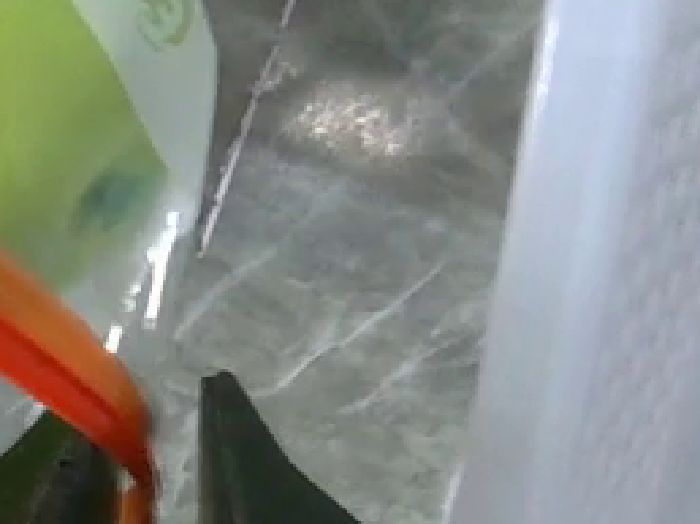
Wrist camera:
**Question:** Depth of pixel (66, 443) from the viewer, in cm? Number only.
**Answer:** 11.0

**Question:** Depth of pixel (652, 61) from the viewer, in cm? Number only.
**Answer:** 13.2

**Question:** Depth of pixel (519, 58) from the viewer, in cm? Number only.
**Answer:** 23.6

